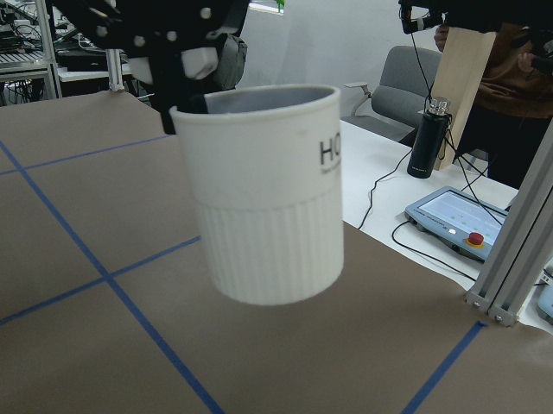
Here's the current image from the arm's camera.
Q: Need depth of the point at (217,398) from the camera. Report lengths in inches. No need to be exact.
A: 17 in
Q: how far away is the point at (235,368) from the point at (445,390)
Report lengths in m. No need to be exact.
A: 0.25 m
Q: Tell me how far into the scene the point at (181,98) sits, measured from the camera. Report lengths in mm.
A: 250 mm
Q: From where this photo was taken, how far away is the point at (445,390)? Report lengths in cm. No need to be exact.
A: 46 cm
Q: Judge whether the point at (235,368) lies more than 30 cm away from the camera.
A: yes
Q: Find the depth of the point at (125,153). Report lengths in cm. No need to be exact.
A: 92 cm
